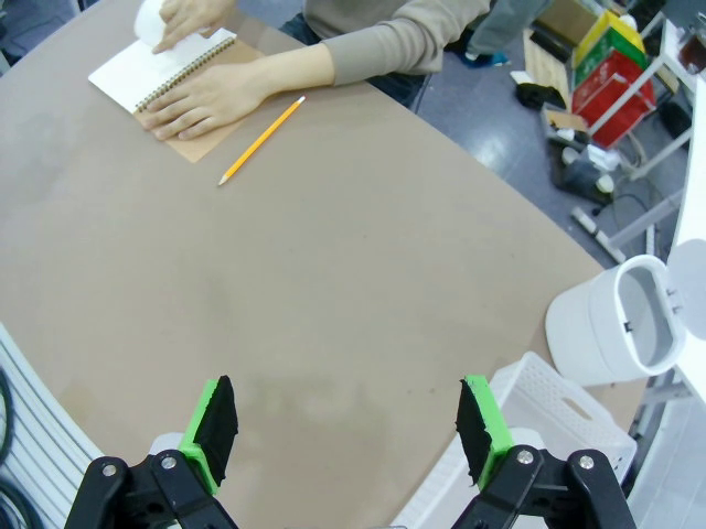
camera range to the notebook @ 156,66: 502mm
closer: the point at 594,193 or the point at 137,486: the point at 137,486
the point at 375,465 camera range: 394mm
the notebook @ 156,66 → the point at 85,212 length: 254mm
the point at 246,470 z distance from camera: 371mm
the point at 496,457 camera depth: 96mm
